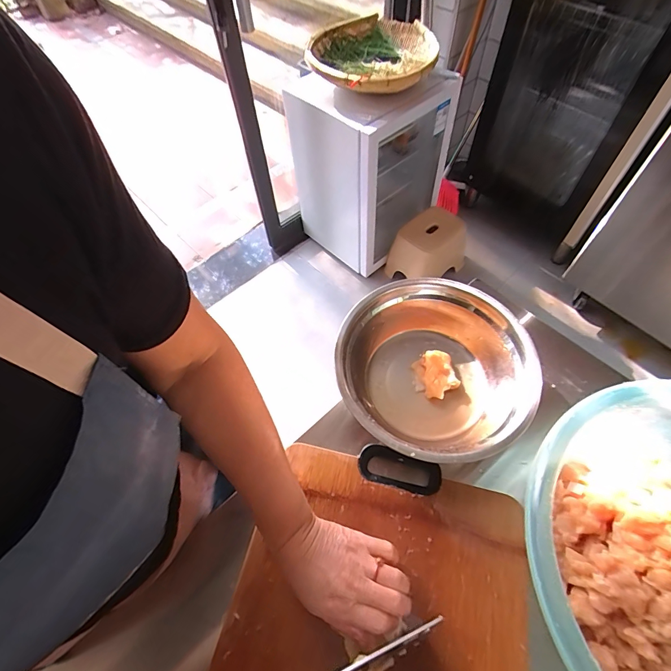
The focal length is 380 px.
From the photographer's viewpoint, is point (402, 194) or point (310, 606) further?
point (402, 194)

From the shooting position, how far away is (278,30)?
1448mm

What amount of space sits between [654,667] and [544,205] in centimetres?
113.7

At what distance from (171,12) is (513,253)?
1.91 m

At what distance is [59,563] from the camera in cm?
18.3

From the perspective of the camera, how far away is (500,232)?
4.465ft

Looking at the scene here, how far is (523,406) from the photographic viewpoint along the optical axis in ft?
1.44

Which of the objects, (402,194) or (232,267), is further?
(232,267)

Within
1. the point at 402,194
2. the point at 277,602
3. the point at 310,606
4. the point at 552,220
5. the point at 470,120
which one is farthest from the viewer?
the point at 402,194

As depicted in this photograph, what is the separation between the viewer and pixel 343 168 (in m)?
1.06

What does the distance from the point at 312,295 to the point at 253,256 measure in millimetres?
299

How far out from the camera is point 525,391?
0.45 meters

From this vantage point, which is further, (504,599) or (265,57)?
(265,57)

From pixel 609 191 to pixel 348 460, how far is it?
107.2 centimetres

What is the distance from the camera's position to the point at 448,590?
15.30 inches

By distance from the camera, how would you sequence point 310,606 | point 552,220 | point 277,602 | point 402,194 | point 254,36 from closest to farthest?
point 310,606
point 277,602
point 552,220
point 402,194
point 254,36

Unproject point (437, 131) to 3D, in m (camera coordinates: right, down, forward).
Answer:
(0.268, -0.537, 0.991)

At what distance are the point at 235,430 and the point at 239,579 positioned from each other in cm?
17.0

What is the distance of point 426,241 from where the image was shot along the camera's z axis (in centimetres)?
122.0

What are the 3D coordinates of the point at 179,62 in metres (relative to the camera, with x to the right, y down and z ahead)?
(-0.752, -1.316, 1.815)

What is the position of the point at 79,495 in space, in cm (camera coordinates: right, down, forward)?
(-12.3, 7.7, 18.1)

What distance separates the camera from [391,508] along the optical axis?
0.43 m

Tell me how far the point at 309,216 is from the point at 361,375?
3.280 ft
